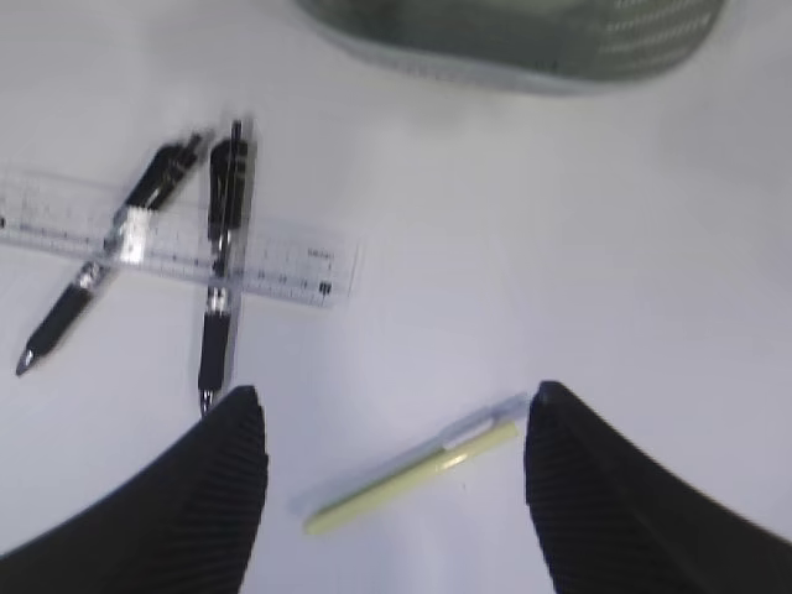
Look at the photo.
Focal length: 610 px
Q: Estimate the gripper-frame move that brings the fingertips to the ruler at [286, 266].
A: left 4.6cm, down 3.9cm, forward 15.7cm
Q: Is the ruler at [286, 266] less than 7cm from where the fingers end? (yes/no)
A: no
